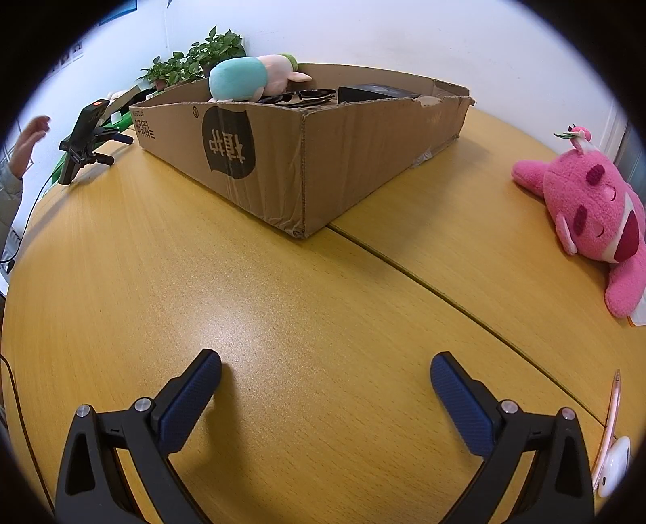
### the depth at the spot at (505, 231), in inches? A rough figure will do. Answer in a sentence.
Measured from the camera, the spot at (505, 231) is 7 in away.

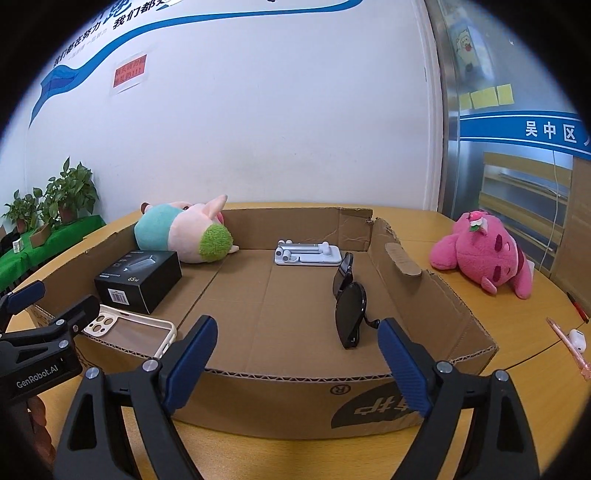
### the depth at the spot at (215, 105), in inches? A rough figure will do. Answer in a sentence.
Measured from the camera, the spot at (215, 105) is 28 in away.

